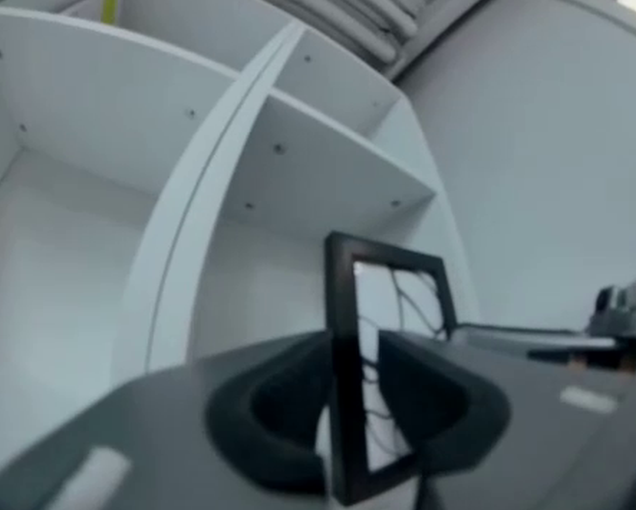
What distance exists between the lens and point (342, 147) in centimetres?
21.2

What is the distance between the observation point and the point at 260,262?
0.363 m

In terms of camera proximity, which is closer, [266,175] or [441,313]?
[441,313]

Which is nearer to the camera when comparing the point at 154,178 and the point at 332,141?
the point at 332,141

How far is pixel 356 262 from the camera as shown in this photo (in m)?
0.129

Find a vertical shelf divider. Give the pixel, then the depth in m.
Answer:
(204,187), 0.111 m

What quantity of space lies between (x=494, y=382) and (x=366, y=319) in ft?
0.264

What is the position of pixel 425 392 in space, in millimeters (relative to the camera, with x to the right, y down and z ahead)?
(36, 50, 66)

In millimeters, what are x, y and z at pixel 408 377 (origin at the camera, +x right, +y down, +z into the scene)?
(34, 50, 78)

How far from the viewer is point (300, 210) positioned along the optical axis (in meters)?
0.323

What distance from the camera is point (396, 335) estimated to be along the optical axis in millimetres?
96

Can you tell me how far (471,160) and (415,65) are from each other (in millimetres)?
818

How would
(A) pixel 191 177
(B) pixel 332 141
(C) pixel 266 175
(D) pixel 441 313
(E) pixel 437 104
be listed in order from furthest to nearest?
1. (E) pixel 437 104
2. (C) pixel 266 175
3. (B) pixel 332 141
4. (D) pixel 441 313
5. (A) pixel 191 177

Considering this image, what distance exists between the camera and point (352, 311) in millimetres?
120

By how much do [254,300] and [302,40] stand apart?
0.481 metres

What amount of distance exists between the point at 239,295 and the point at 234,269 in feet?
0.132

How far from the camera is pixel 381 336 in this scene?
10.1 cm

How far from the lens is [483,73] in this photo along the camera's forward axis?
601mm
